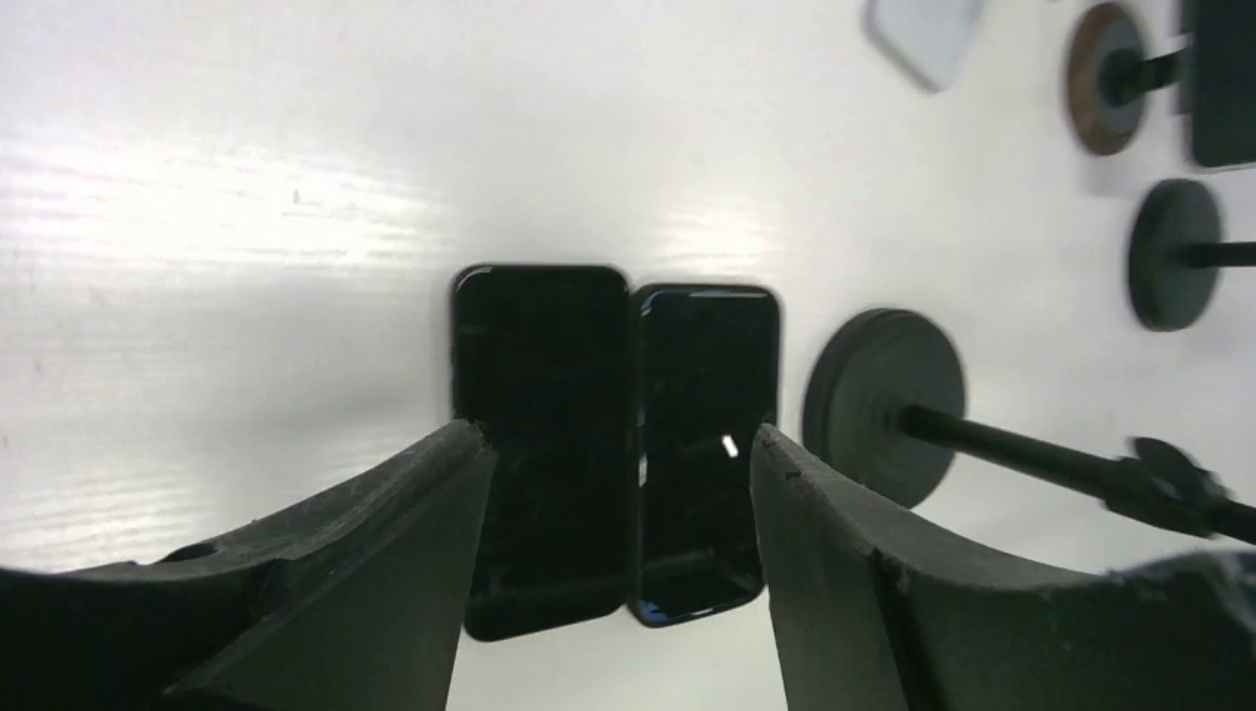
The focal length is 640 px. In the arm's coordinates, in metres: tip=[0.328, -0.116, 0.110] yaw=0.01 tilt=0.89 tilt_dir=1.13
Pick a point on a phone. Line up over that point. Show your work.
Phone: pixel (542, 351)
Where the gripper would land: (499, 378)
Gap right in the picture ≈ 0.017 m
Gap up in the picture ≈ 0.010 m
Picture right, in the arm's axes = (cos(yaw), sin(yaw)) = (cos(0.01), sin(0.01)) = (1.000, 0.010)
Picture up, in the arm's axes = (-sin(yaw), cos(yaw)) = (-0.010, 1.000)
Move = gap right × picture right + gap up × picture up = 0.017 × (1.000, 0.010) + 0.010 × (-0.010, 1.000) = (0.017, 0.010) m
New position = tip + move = (0.328, -0.116) + (0.017, 0.010) = (0.345, -0.106) m
Length of the move = √(0.017² + 0.010²) = 0.01972 m
Already lined up (within 0.02 m)? 0.01972 < 0.02, so yes
